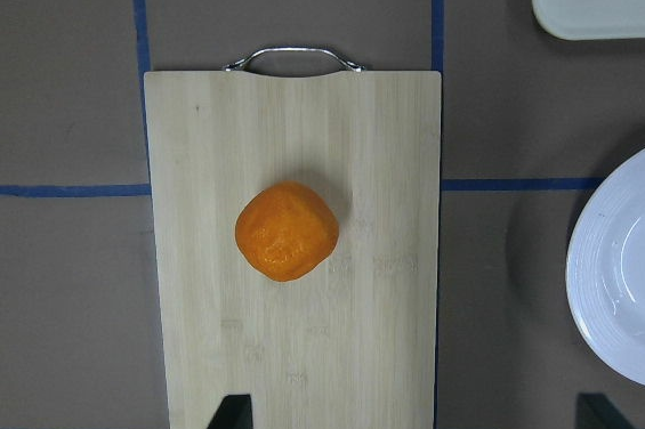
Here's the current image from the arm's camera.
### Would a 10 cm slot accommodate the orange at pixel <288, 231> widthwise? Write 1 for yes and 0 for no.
1

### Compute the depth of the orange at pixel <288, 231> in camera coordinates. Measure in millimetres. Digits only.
383

